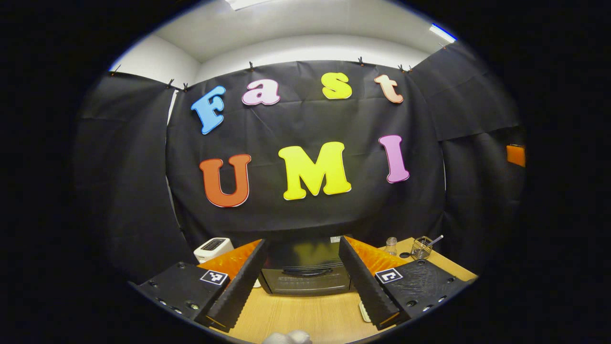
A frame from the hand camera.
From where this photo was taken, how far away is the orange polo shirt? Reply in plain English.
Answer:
I can't tell, because I don't see any orange polo shirt.
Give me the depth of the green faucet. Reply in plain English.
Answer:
There isn't a green faucet in this view.
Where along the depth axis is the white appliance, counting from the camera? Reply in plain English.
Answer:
From where the picture was taken, the white appliance is about 48.3 centimeters away.
